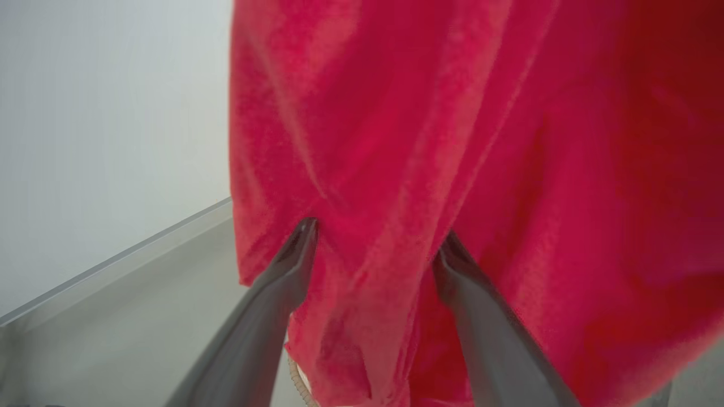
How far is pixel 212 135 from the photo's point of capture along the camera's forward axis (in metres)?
0.440

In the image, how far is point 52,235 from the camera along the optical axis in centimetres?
34.4
